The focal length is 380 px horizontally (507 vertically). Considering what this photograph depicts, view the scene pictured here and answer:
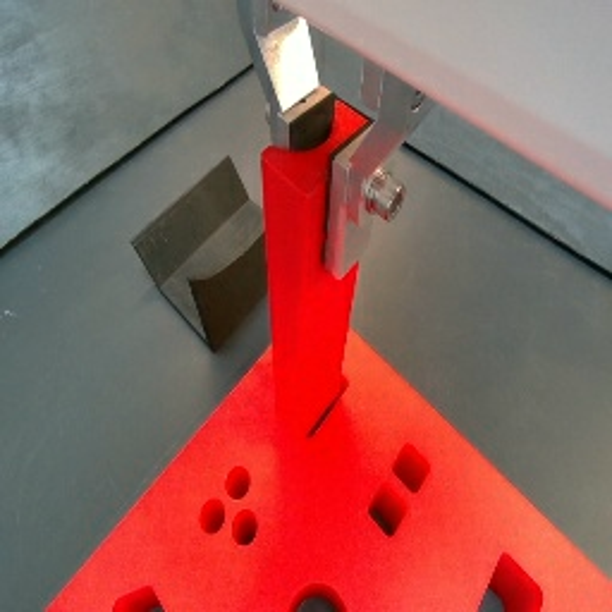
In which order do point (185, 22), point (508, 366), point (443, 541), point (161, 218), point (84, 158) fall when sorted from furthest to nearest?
point (185, 22), point (84, 158), point (161, 218), point (508, 366), point (443, 541)

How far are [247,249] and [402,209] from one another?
0.604 feet

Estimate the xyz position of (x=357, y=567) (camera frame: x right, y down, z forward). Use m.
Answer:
(0.032, 0.106, 0.204)

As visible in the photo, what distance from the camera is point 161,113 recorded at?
463 mm

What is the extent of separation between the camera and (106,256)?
0.38m

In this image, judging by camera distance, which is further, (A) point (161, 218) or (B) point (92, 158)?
(B) point (92, 158)

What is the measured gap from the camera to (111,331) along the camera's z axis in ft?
1.10

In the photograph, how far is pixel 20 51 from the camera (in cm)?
38.6

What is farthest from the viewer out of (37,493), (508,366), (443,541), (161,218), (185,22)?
(185,22)

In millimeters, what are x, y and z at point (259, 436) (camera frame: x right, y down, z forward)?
(-25, 61, 238)

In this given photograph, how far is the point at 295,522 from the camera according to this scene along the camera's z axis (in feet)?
0.70

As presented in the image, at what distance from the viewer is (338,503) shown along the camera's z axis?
0.717 ft

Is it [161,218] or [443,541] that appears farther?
[161,218]

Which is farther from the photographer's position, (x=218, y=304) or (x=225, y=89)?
(x=225, y=89)

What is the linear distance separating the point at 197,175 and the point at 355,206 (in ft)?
1.15

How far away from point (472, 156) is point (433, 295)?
0.14 metres

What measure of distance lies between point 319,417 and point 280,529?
55mm

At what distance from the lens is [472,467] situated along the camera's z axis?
226 millimetres

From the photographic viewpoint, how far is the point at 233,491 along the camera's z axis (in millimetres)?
233

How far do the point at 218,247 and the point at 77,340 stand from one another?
5.54 inches

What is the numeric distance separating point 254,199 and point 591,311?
332mm

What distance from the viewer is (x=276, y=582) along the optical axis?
7.93 inches

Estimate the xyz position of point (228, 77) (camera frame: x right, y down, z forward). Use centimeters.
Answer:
(-9.6, -23.7, 50.9)
